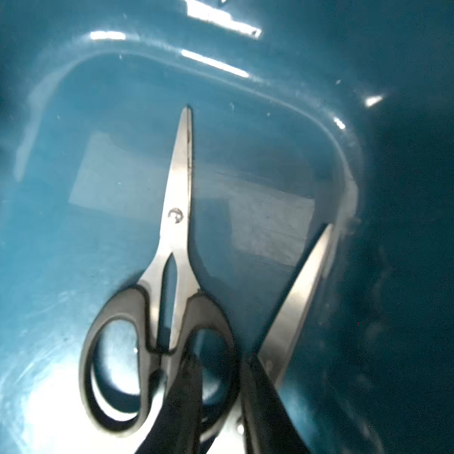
- lateral and vertical fingertip move to the scissors at 133,306: 3.3 cm left, then 2.3 cm up
- gripper approach offset of the scissors at 133,306: 0.6 cm
